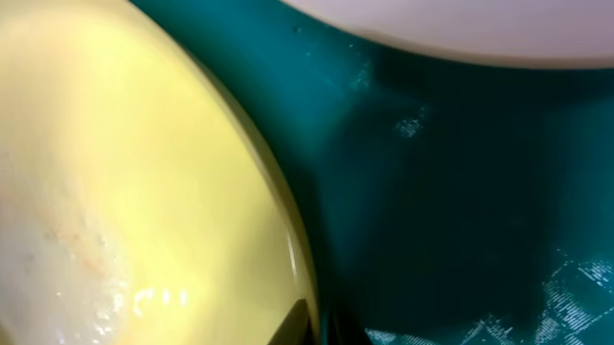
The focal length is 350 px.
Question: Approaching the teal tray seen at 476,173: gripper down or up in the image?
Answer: up

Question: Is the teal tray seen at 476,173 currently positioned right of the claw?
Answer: yes

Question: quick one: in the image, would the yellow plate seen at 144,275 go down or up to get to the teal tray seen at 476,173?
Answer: up

